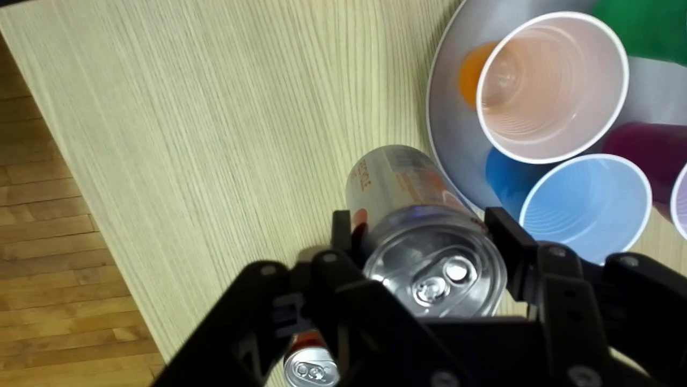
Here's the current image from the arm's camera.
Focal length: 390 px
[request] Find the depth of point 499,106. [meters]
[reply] 0.365 m
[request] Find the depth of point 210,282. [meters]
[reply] 0.429 m
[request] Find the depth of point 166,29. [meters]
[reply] 0.338 m
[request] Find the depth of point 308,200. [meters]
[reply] 0.398 m
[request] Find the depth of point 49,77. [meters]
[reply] 0.349 m
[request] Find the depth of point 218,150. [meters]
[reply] 0.378 m
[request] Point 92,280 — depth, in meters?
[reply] 1.238 m
